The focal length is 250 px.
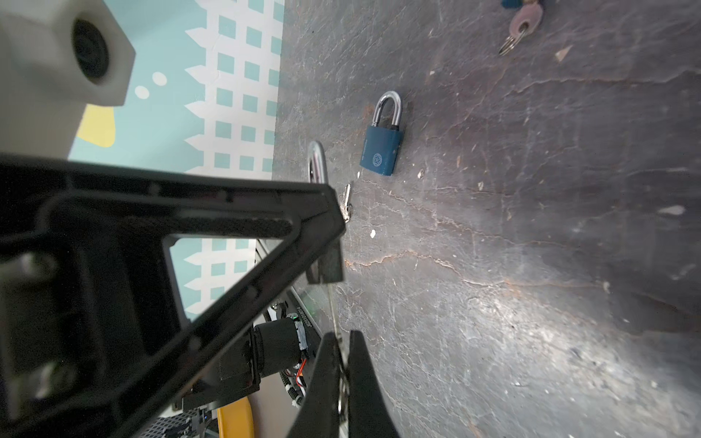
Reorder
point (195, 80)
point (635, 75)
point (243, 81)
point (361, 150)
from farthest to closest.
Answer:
point (243, 81) > point (195, 80) > point (361, 150) > point (635, 75)

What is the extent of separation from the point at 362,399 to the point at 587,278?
11.5 centimetres

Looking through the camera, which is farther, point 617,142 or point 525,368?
point 525,368

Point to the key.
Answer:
[334,311]

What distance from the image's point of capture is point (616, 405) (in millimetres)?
102

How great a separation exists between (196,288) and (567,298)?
653mm

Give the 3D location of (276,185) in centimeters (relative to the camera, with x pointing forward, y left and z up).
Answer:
(7.1, 2.0, 0.7)

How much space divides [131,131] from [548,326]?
613 mm

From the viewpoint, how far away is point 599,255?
4.18 inches

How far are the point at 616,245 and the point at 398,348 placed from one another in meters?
0.16

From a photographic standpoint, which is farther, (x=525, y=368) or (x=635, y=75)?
(x=525, y=368)

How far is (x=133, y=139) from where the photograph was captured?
1.467 ft

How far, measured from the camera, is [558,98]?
118 mm

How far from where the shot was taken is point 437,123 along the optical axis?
175 mm

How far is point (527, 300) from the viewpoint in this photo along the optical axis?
12.8 centimetres

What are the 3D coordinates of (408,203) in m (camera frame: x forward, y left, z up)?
(0.198, -0.051, 0.005)

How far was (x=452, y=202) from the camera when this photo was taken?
0.17 metres

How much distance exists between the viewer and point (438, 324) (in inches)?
6.85
